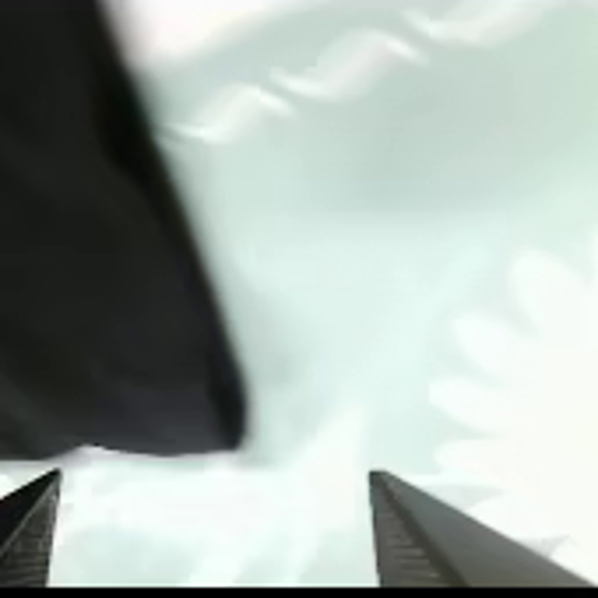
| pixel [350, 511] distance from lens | 273 mm |
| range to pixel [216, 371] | 270 mm |
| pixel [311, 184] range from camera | 225 mm |
